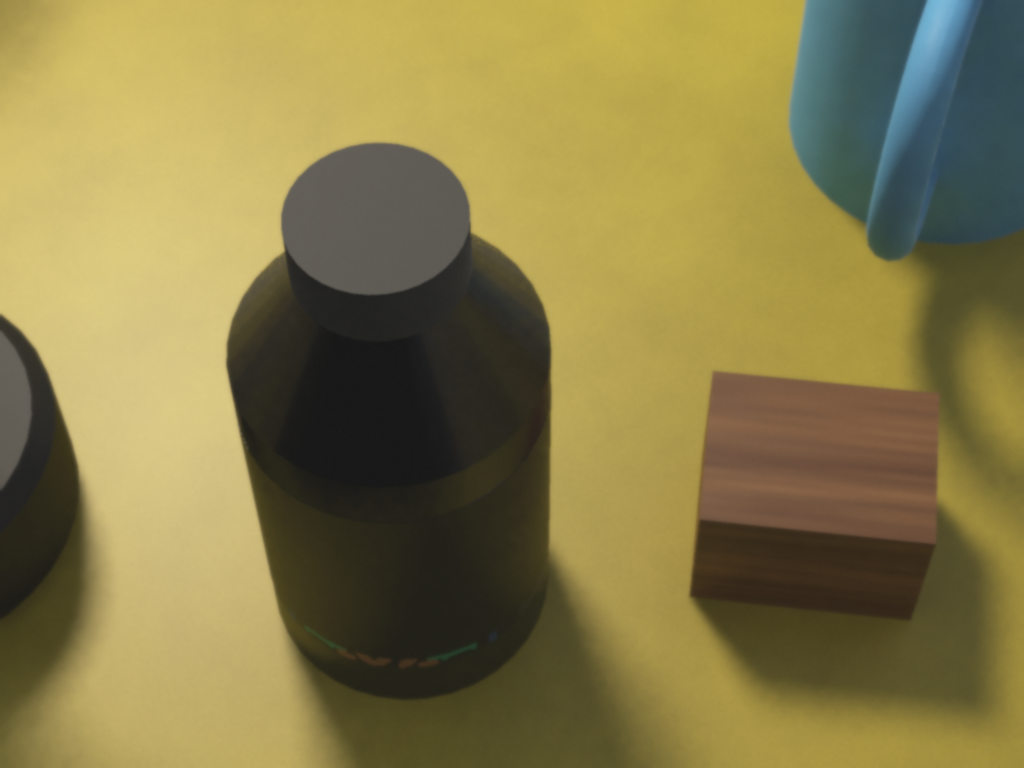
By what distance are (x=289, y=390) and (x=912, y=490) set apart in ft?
0.426

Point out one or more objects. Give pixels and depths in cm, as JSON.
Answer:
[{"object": "bottle", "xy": [396, 427], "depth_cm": 35.6}, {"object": "mug", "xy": [860, 104], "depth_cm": 46.6}]

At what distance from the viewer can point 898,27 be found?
440 millimetres

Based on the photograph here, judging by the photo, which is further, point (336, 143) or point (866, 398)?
point (336, 143)

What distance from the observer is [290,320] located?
1.170 ft

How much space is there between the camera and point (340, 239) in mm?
342

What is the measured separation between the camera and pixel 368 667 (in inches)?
16.59

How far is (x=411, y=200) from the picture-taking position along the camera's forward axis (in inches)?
13.63

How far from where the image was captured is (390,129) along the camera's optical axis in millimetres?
510

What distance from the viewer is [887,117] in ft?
1.517

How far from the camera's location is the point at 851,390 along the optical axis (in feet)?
1.416

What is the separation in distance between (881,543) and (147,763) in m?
0.148

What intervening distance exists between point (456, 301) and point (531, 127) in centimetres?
16.7

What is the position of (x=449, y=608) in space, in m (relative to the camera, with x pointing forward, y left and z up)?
(0.401, 0.011, -0.041)

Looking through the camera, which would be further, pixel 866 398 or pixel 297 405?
pixel 866 398

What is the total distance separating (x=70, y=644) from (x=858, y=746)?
0.518 feet

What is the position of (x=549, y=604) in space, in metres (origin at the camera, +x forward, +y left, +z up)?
(0.443, -0.008, -0.045)

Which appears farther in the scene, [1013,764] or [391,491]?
[1013,764]
